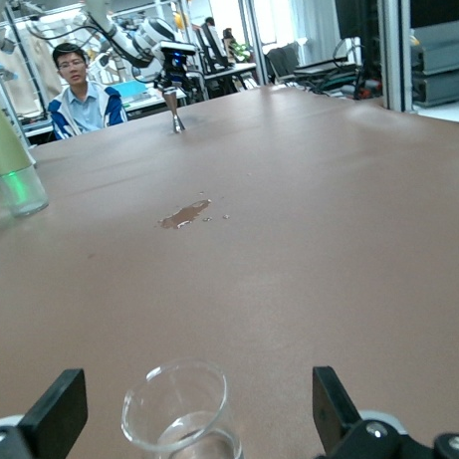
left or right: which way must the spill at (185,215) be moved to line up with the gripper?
right
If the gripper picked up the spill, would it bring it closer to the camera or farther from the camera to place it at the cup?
closer
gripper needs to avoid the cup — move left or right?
right
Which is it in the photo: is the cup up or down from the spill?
down
